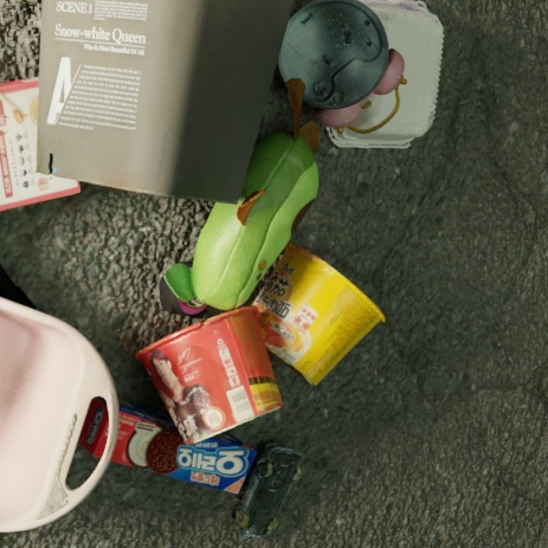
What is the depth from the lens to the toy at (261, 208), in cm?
110.9
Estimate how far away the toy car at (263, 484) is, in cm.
128.2
